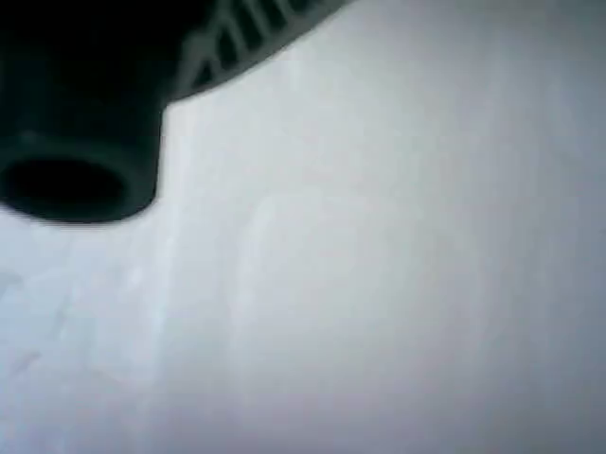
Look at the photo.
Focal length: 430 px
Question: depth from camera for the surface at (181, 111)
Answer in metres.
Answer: 0.203 metres.

